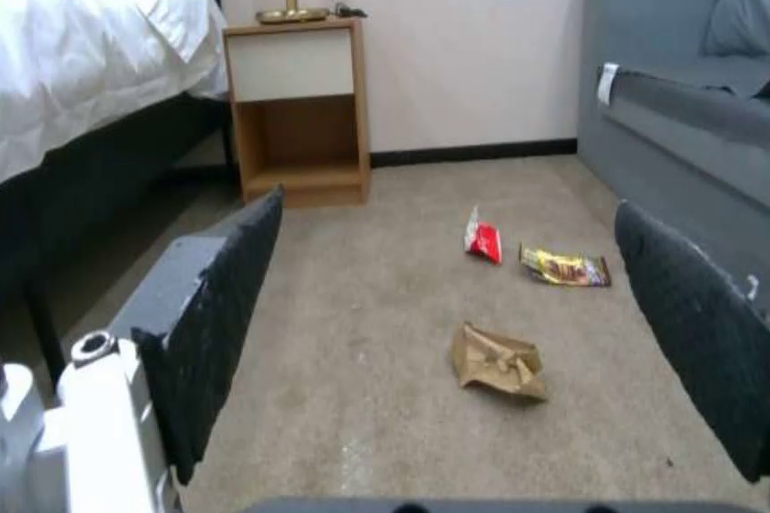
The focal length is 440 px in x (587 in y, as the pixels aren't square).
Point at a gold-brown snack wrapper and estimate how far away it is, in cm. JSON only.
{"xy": [564, 266], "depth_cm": 104.0}
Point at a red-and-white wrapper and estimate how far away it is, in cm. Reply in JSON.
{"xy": [483, 239], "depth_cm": 114.8}
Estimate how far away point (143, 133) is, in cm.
102.0
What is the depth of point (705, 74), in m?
1.054
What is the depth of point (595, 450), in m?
0.650
